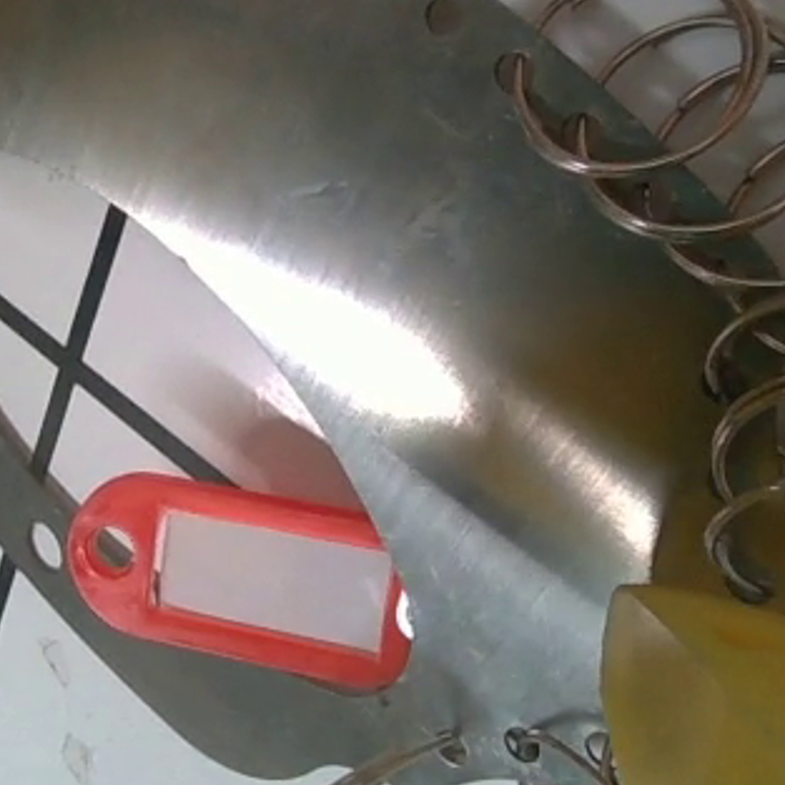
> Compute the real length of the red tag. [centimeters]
4.7
